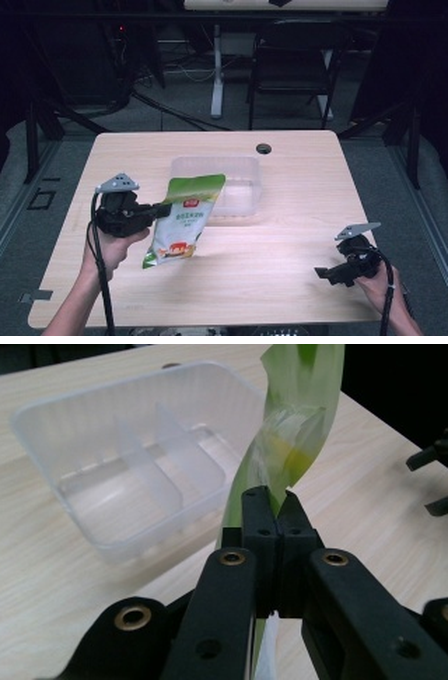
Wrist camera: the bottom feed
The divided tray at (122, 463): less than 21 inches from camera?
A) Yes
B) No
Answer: A)
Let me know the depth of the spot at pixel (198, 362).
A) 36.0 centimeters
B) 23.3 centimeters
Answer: A)
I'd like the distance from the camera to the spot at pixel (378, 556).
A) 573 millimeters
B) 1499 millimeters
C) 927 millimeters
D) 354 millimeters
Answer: D)
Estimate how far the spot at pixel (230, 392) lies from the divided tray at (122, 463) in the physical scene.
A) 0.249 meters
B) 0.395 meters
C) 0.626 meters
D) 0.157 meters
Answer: D)
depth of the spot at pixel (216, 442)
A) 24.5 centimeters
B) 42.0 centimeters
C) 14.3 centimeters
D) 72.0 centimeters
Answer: B)
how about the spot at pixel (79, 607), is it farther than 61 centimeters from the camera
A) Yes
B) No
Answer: B)
